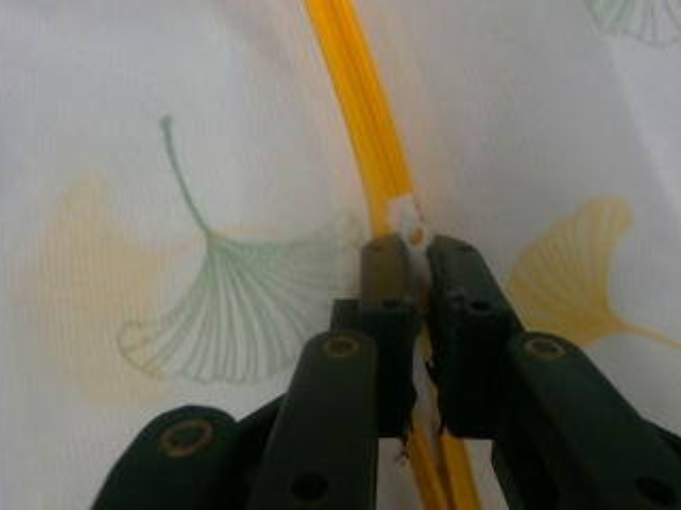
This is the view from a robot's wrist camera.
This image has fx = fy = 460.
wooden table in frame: No
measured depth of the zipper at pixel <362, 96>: 11.2 cm
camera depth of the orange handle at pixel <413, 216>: No orange handle in view
